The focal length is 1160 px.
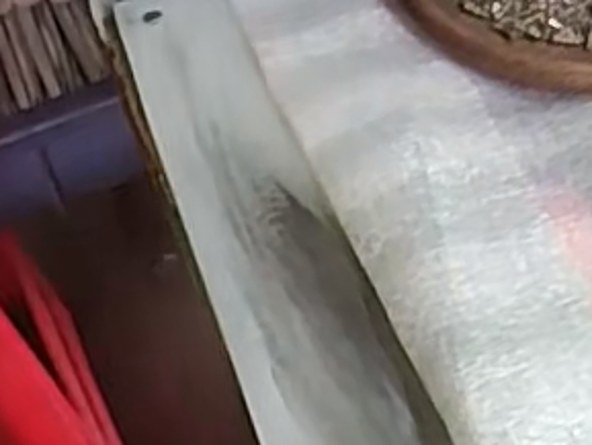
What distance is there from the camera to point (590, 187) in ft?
1.052

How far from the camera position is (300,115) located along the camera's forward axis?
337 mm

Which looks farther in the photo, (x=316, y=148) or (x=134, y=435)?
(x=134, y=435)

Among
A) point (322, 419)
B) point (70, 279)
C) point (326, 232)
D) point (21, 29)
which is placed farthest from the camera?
point (70, 279)

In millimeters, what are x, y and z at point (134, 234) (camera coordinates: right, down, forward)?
(-146, 11, 1066)

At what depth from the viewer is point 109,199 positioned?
104.9 centimetres

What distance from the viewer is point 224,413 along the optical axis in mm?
1098

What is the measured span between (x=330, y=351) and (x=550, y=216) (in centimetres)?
7.2

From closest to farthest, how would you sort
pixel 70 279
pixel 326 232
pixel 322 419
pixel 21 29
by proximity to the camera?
pixel 322 419 → pixel 326 232 → pixel 21 29 → pixel 70 279

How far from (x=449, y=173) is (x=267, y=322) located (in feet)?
0.213

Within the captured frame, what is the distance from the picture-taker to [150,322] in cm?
108.8

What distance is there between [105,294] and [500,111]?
0.789 meters

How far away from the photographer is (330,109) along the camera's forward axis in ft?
1.103

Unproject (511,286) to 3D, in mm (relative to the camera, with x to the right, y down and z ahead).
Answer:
(55, 16, 293)

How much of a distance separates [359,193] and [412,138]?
0.024 meters

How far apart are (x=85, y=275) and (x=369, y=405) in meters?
0.823

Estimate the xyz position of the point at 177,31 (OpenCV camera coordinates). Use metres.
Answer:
(-0.037, -0.059, 0.364)

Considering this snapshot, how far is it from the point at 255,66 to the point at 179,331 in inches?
29.89

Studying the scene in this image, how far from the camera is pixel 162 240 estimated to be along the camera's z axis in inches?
42.15

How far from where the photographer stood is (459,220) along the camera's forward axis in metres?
0.306

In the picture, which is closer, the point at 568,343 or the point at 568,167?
the point at 568,343

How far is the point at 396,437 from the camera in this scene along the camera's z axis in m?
0.277

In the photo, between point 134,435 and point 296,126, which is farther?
point 134,435
